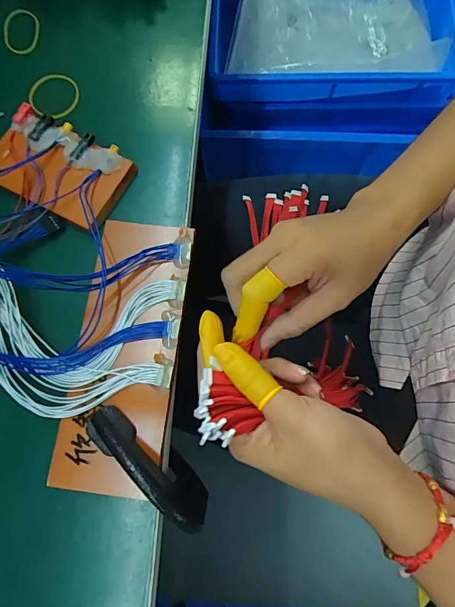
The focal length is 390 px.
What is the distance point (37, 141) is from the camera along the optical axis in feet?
1.084

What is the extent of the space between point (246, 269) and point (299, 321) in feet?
0.177

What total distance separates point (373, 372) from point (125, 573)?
0.909ft

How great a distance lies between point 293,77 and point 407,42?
270mm

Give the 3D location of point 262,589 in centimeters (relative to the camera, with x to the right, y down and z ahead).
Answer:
(7.6, 62.7, 88.3)

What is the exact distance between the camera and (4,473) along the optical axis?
444 millimetres

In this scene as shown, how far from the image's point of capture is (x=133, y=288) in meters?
0.316

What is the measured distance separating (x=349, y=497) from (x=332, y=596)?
33.52 inches

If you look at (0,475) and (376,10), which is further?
(376,10)

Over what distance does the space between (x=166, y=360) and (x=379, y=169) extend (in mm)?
647

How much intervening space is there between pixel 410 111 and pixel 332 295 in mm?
614

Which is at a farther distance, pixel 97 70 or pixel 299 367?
pixel 97 70

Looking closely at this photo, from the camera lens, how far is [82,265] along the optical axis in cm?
33.8

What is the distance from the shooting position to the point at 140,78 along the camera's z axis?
0.365 metres

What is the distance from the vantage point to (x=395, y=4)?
0.714 meters

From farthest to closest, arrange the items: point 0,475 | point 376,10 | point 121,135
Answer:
point 376,10, point 0,475, point 121,135

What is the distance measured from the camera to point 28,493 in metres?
0.443

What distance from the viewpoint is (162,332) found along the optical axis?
0.947 ft

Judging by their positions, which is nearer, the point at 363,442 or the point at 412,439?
the point at 363,442

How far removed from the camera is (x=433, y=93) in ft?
2.206

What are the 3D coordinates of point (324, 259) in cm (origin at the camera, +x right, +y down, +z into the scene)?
(6.4, -2.9, 25.7)

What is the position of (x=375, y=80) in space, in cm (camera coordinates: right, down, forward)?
(25.0, -37.8, 64.8)

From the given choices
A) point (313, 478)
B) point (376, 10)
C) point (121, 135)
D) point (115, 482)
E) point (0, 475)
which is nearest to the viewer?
point (313, 478)
